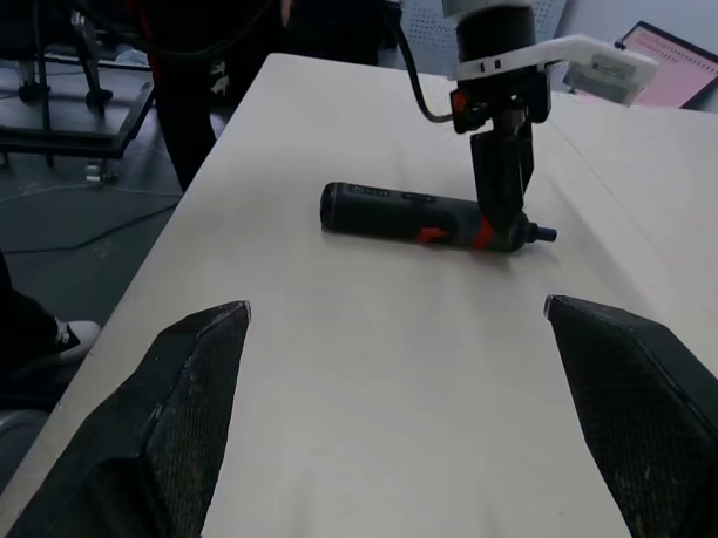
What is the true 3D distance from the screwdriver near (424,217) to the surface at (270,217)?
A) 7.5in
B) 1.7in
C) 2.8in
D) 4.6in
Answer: D
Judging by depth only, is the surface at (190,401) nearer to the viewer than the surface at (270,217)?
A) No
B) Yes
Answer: B
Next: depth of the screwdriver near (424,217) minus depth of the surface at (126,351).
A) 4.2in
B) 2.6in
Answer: A
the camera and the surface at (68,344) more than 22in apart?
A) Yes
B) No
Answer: A
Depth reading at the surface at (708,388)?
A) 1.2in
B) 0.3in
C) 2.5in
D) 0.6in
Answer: C
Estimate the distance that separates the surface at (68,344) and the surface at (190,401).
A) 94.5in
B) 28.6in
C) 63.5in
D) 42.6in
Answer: D
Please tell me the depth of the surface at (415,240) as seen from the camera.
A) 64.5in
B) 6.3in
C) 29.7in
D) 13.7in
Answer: D
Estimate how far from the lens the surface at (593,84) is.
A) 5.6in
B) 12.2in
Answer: B
